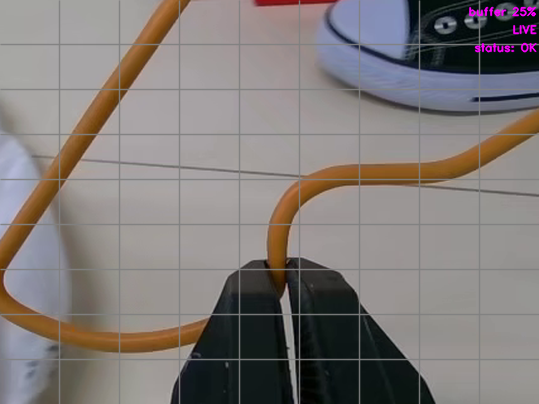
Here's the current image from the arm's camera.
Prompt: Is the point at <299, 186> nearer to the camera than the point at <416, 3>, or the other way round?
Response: the point at <299, 186>

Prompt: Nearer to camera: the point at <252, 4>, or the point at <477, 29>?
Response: the point at <477, 29>

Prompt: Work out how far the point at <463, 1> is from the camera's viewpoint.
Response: 31.8 centimetres

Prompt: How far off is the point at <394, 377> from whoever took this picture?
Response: 6.6 centimetres

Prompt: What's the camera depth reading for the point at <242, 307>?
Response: 7.6 centimetres

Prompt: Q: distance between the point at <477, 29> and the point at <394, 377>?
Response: 29.7 centimetres

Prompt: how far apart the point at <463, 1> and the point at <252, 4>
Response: 18.8 centimetres

